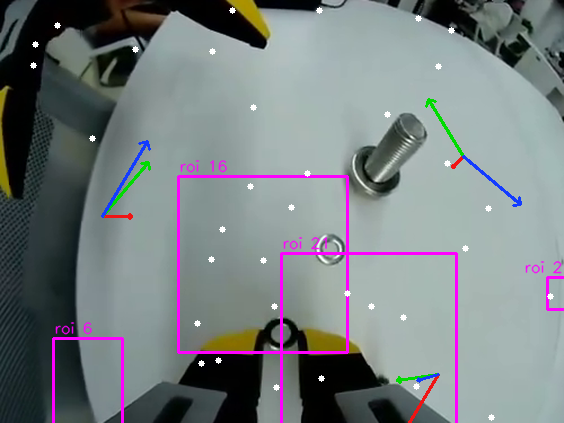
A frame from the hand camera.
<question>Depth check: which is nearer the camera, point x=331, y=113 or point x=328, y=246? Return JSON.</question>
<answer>{"result": "point x=328, y=246"}</answer>
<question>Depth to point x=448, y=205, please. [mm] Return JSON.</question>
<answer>{"result_mm": 164}</answer>
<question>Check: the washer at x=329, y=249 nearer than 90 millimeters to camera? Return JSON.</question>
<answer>{"result": false}</answer>
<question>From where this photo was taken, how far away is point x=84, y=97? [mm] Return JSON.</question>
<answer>{"result_mm": 153}</answer>
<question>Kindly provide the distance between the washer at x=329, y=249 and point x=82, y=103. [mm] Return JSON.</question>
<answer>{"result_mm": 259}</answer>
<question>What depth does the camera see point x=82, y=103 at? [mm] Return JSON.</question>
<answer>{"result_mm": 154}</answer>
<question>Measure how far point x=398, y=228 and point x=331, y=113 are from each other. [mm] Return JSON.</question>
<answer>{"result_mm": 105}</answer>
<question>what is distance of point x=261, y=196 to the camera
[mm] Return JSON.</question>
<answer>{"result_mm": 158}</answer>
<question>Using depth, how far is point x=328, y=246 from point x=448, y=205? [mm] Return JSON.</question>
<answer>{"result_mm": 113}</answer>
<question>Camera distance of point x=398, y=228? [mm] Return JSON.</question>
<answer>{"result_mm": 156}</answer>
